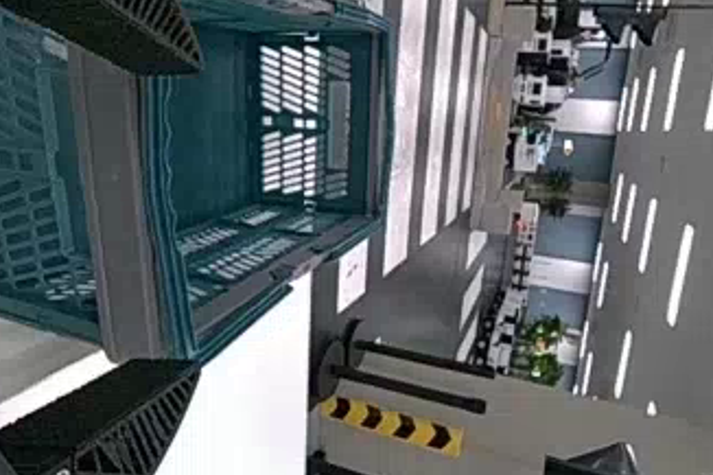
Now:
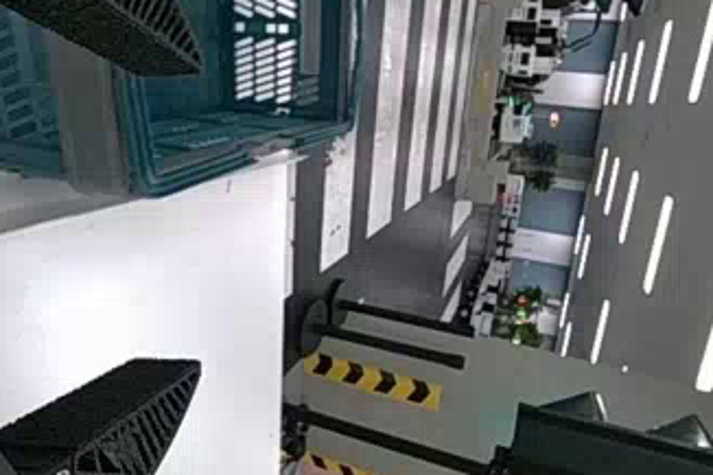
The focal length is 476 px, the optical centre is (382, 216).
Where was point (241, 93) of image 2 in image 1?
[269, 185]
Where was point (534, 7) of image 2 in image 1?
[545, 38]
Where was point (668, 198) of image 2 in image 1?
[688, 226]
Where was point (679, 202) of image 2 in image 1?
[700, 231]
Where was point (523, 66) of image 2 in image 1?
[535, 96]
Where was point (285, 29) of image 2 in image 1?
[313, 124]
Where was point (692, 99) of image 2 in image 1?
[708, 127]
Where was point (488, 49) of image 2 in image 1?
[500, 81]
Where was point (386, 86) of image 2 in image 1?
[401, 124]
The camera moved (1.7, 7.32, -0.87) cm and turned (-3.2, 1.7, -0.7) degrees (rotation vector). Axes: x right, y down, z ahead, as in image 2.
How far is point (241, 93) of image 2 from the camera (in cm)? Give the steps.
Same point in image 1: (269, 185)
Lens distortion: small
With the camera's turn undone = (269, 185) rotated by (3.2, -1.7, 0.7) degrees = (254, 156)
Parallax in y = 156 - 93 = 63 px
Pixels from centre = 156 - 216 = -60 px
Depth = (focal length * move down - pixels from centre * move ahead) / parallax = (476 * 7.32 - (-60) * (-0.87)) / 63 = (3484.32 - 52.2) / 63 = 3432.12 / 63 = 54.5 cm
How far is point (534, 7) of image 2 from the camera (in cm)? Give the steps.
Same point in image 1: (545, 38)
Lens distortion: small
With the camera's turn undone = (545, 38) rotated by (3.2, -1.7, 0.7) degrees = (535, 11)
Parallax in y = 11 - 7 = 4 px, too small to triangulate
Depth ≈ 825.9 cm
